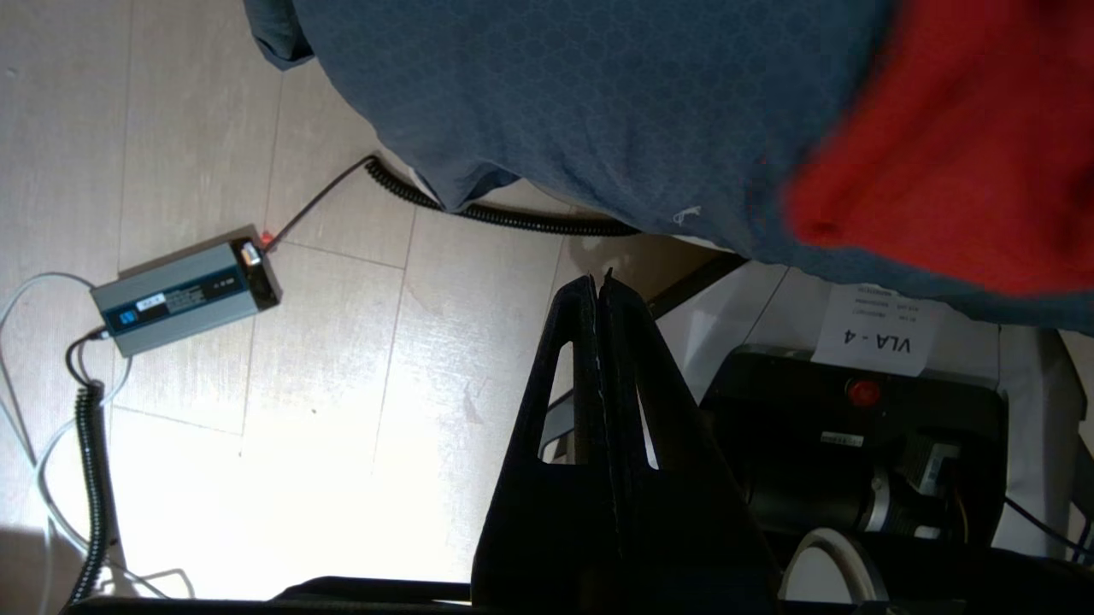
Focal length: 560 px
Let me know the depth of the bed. ~20.1 cm.
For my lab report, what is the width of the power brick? ~11.4 cm.
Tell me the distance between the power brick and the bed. ~75.3 cm.
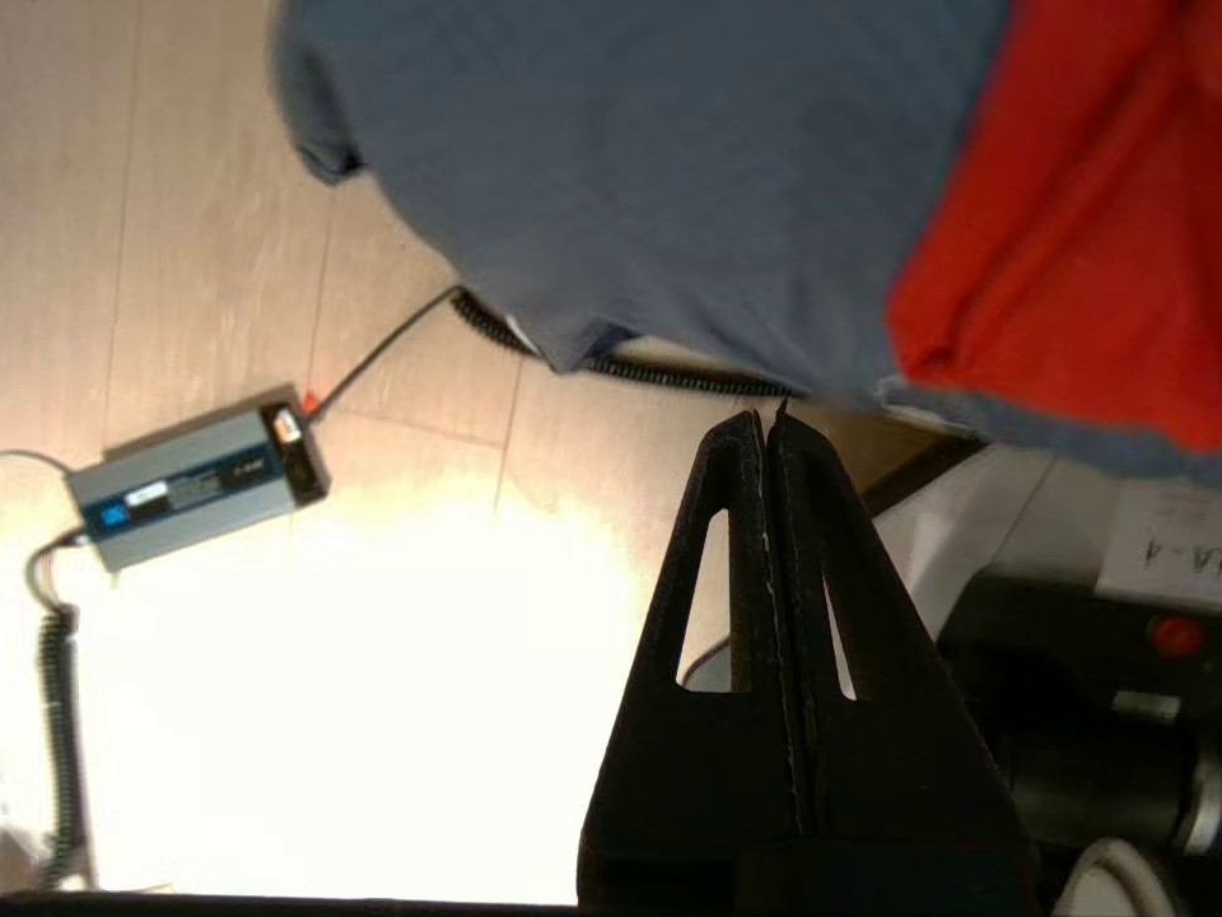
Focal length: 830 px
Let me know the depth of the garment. ~17.1 cm.
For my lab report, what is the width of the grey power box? ~11.4 cm.
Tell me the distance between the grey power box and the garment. ~83.8 cm.
